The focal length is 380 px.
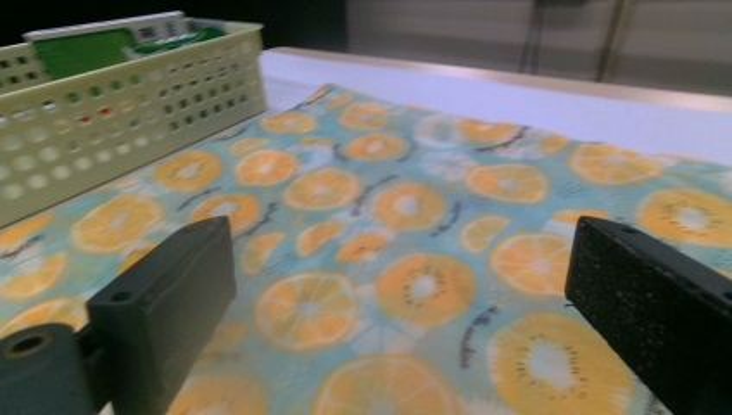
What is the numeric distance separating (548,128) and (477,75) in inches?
8.63

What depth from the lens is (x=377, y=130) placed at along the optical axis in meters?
0.322

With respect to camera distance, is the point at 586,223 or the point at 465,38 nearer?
the point at 586,223

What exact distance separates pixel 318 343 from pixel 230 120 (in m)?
0.275

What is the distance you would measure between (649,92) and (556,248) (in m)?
0.328

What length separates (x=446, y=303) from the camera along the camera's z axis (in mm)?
171

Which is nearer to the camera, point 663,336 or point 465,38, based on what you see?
point 663,336

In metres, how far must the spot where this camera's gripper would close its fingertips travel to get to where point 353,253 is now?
0.095

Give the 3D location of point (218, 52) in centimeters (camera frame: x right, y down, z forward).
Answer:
(-13.1, -13.7, 33.3)

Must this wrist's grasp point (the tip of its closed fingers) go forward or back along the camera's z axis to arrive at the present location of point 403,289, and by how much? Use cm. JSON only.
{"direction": "forward", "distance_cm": 6.8}

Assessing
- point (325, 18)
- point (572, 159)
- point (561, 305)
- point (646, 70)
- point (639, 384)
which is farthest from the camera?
point (325, 18)

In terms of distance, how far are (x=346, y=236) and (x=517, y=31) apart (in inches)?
56.36

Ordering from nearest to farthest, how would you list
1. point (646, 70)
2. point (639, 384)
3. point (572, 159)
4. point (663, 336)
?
1. point (663, 336)
2. point (639, 384)
3. point (572, 159)
4. point (646, 70)

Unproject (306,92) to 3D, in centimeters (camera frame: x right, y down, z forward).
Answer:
(-6.8, -13.3, 43.6)

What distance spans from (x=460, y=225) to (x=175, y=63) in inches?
10.38

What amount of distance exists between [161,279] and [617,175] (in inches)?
10.07

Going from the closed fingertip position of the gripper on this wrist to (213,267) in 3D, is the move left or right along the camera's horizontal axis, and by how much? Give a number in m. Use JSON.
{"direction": "left", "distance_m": 0.041}

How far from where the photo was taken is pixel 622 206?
8.23 inches

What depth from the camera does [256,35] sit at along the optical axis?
35.5cm

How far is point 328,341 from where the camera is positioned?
0.528 feet

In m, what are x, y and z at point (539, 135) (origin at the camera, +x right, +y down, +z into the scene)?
(0.130, -0.053, 0.279)

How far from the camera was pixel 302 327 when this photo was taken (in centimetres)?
16.9

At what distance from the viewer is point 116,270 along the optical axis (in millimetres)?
209

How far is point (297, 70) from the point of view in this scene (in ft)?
1.692

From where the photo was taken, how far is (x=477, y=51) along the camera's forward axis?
1.480 metres

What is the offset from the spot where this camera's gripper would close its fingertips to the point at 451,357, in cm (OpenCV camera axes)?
(2.6, 5.3, 3.7)

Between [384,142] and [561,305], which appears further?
[384,142]
